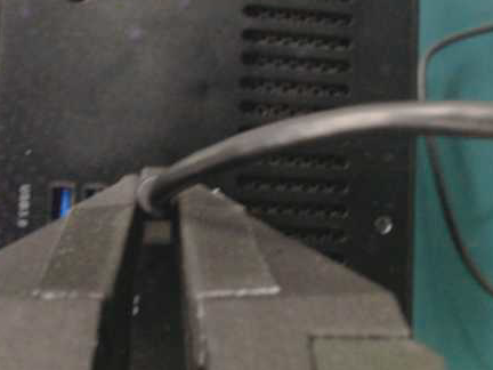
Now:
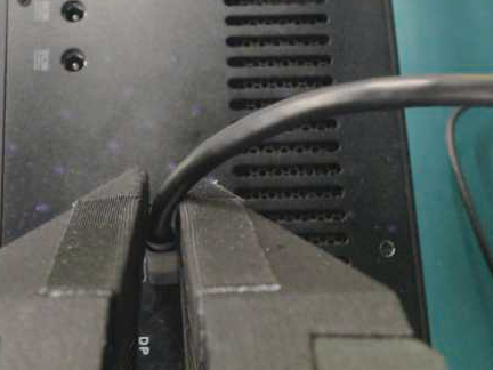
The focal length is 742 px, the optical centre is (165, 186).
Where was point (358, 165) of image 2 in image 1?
[365, 136]
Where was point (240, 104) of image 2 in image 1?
[251, 58]
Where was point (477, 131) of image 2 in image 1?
[450, 73]
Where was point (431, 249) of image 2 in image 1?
hidden
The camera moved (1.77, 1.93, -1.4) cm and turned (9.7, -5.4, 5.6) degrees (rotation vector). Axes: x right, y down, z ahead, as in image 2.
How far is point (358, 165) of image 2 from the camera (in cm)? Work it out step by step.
Same point in image 1: (365, 136)
Lens distortion: small
With the camera's turn undone = (365, 136) rotated by (-9.7, 5.4, -5.6) degrees = (443, 239)
Disparity in x = 443 − 358 = 85 px
Pixels from centre = 443 − 165 = 278 px
Depth = (focal length × move right − pixels from centre × move ahead) ÷ disparity = (742 × 1.77 − 278 × (-1.4)) ÷ 85 = (1313.34 − (-389.2)) ÷ 85 = 1702.54 ÷ 85 = 20.0 cm
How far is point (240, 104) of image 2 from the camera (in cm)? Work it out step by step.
Same point in image 1: (251, 58)
Lens distortion: small
With the camera's turn undone = (251, 58) rotated by (-9.7, 5.4, -5.6) degrees = (314, 173)
Disparity in x = 314 − 240 = 74 px
Pixels from centre = 314 − 165 = 149 px
Depth = (focal length × move right − pixels from centre × move ahead) ÷ disparity = (742 × 1.77 − 149 × (-1.4)) ÷ 74 = (1313.34 − (-208.6)) ÷ 74 = 1521.94 ÷ 74 = 20.6 cm
